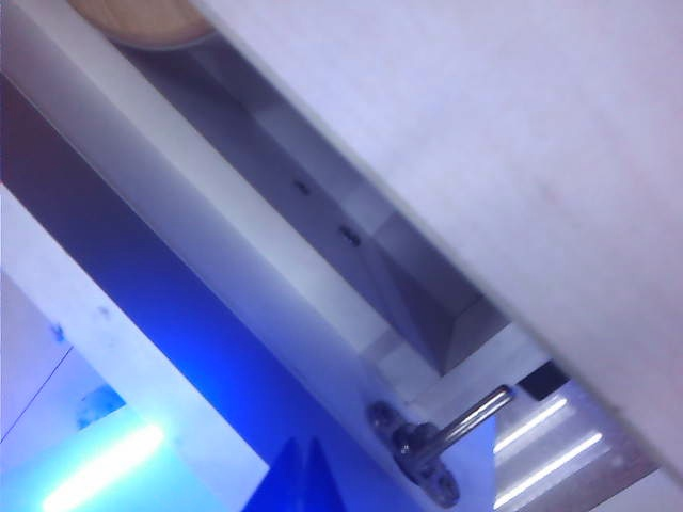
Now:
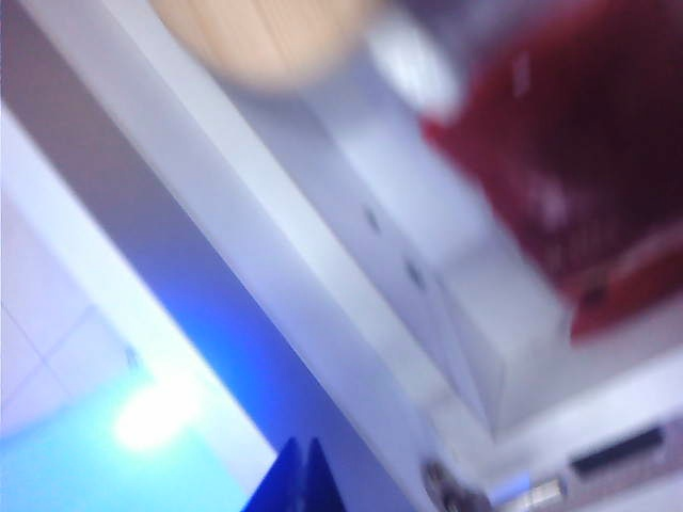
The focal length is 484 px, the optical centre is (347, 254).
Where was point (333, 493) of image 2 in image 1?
on the gripper
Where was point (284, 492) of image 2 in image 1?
on the gripper
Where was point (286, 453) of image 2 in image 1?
on the gripper
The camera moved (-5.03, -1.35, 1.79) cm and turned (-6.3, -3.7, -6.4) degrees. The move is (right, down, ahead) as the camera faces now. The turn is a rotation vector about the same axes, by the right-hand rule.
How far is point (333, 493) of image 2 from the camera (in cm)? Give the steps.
Same point in image 1: it moves with the camera, so can't triangulate
Depth by eye ≈ 7.9 cm
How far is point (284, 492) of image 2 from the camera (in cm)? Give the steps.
Same point in image 1: it moves with the camera, so can't triangulate
Depth by eye ≈ 8.1 cm
